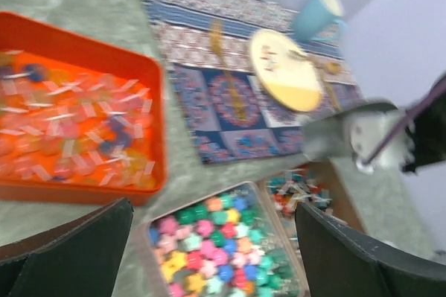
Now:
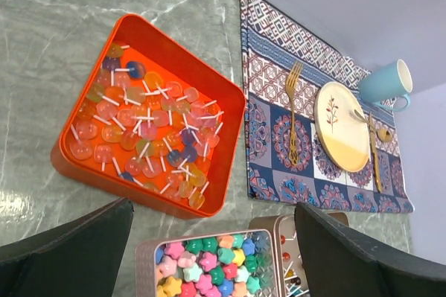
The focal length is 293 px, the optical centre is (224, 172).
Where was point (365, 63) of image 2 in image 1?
[291, 3]
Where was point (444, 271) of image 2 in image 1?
on the gripper
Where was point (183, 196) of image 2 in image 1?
[129, 182]
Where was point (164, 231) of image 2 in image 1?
hidden
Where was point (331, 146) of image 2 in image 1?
[280, 92]
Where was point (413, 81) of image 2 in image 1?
[344, 4]
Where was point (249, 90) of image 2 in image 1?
[172, 61]
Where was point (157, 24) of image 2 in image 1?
[48, 21]
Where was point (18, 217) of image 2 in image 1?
out of view
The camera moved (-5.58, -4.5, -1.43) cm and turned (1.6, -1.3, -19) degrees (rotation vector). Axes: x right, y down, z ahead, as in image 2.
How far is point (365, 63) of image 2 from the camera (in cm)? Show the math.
Same point in image 1: (291, 3)
Lens distortion: small
Corrected for the turn = (291, 3) rotated by (-1.6, 1.3, 19) degrees = (347, 44)
Parallax in y = 44 - 63 = -19 px
Pixels from centre = 44 - 172 = -128 px
Depth = (focal length * move down - pixels from centre * move ahead) / parallax = (293 * (-4.5) - (-128) * (-1.43)) / (-19) = (-1318.5 - 183.04) / (-19) = -1501.54 / (-19) = 79.0 cm
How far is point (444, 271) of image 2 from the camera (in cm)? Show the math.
Same point in image 1: it moves with the camera, so can't triangulate
Depth by eye: about 6.7 cm
